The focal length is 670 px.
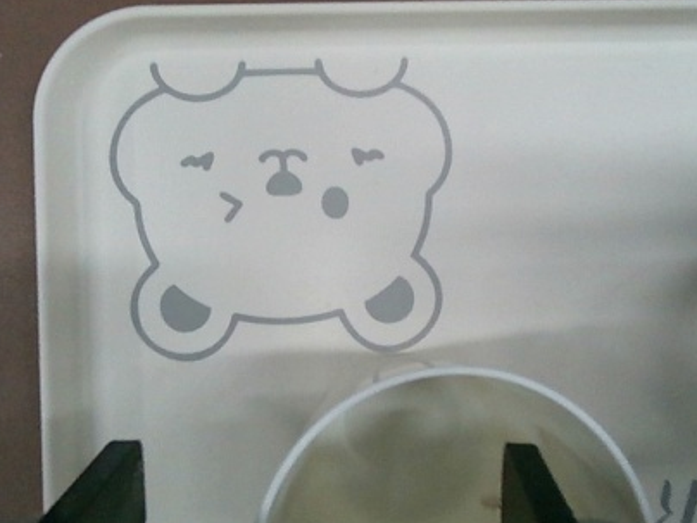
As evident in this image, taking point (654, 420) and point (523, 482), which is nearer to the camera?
point (523, 482)

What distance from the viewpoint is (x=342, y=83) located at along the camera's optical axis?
0.204 meters

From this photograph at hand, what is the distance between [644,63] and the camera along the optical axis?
20.6 cm

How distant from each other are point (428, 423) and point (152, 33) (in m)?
0.143

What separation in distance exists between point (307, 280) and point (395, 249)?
1.12 inches

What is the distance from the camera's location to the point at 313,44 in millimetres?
203

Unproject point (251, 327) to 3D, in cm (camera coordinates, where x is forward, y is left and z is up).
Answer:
(20.4, 2.9, -2.0)

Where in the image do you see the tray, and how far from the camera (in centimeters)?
(583, 156), 20.7 centimeters

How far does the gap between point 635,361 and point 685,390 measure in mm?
19

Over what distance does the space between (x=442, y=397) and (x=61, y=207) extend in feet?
0.413

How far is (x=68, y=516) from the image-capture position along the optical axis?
0.402 ft

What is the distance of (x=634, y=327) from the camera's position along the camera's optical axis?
20.8cm

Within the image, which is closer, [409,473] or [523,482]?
[523,482]

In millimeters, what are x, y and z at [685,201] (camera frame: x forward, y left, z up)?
(208, -107, 19)

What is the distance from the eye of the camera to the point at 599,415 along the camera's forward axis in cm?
20.8

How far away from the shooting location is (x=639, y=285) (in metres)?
0.208

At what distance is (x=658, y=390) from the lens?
20.8cm
